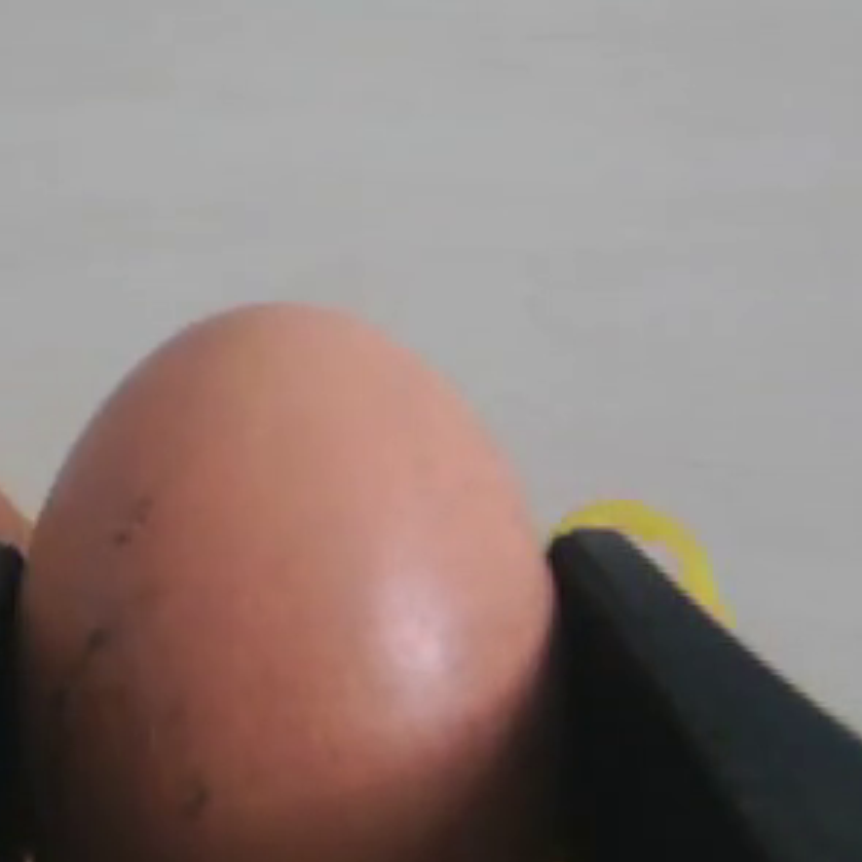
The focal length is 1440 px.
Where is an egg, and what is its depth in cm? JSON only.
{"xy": [290, 737], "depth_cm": 8.6}
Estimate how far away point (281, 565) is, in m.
0.091
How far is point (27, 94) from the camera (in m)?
0.269
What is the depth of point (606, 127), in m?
0.254
